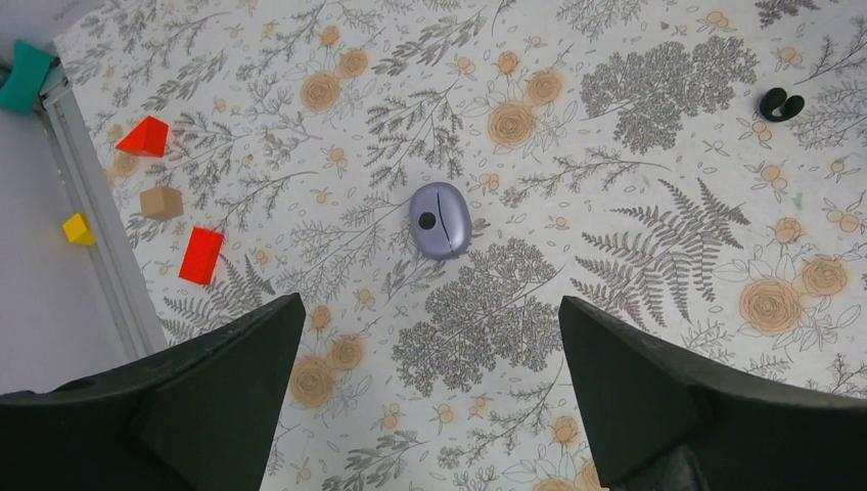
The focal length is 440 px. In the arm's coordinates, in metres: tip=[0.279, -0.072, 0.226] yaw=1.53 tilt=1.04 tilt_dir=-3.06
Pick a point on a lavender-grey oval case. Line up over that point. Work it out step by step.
Lavender-grey oval case: at (441, 230)
Going straight down, the gripper lands at: (487, 313)
Offset right in the picture ≈ -0.033 m
Offset up in the picture ≈ 0.064 m
Picture right, in the arm's axes = (cos(yaw), sin(yaw)) = (cos(1.53), sin(1.53)) = (0.041, 0.999)
Picture up, in the arm's axes = (-sin(yaw), cos(yaw)) = (-0.999, 0.041)
Move = offset right × picture right + offset up × picture up = -0.033 × (0.041, 0.999) + 0.064 × (-0.999, 0.041) = (-0.065, -0.030) m
Goal = tip + move = (0.279, -0.072) + (-0.065, -0.030) = (0.214, -0.102) m
Length of the move = √((-0.065)² + (-0.030)²) = 0.072 m
Lined up already (within 0.02 m)? 0.072 ≥ 0.02, so no
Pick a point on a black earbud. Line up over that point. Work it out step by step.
Black earbud: at (775, 101)
Going straight down, the gripper lands at: (487, 313)
Offset right in the picture ≈ 0.217 m
Offset up in the picture ≈ 0.154 m
Picture right, in the arm's axes = (cos(yaw), sin(yaw)) = (cos(1.53), sin(1.53)) = (0.041, 0.999)
Picture up, in the arm's axes = (-sin(yaw), cos(yaw)) = (-0.999, 0.041)
Move = offset right × picture right + offset up × picture up = 0.217 × (0.041, 0.999) + 0.154 × (-0.999, 0.041) = (-0.145, 0.223) m
Goal = tip + move = (0.279, -0.072) + (-0.145, 0.223) = (0.134, 0.151) m
Length of the move = √((-0.145)² + 0.223²) = 0.266 m
Lined up already (within 0.02 m)? 0.266 ≥ 0.02, so no
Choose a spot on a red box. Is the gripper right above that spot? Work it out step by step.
Red box: at (206, 239)
Going straight down, the gripper lands at: (487, 313)
Offset right in the picture ≈ -0.259 m
Offset up in the picture ≈ 0.067 m
Picture right, in the arm's axes = (cos(yaw), sin(yaw)) = (cos(1.53), sin(1.53)) = (0.041, 0.999)
Picture up, in the arm's axes = (-sin(yaw), cos(yaw)) = (-0.999, 0.041)
Move = offset right × picture right + offset up × picture up = -0.259 × (0.041, 0.999) + 0.067 × (-0.999, 0.041) = (-0.078, -0.256) m
Goal = tip + move = (0.279, -0.072) + (-0.078, -0.256) = (0.201, -0.328) m
Length of the move = √((-0.078)² + (-0.256)²) = 0.268 m
Lined up (within 0.02 m)? 0.268 ≥ 0.02, so no
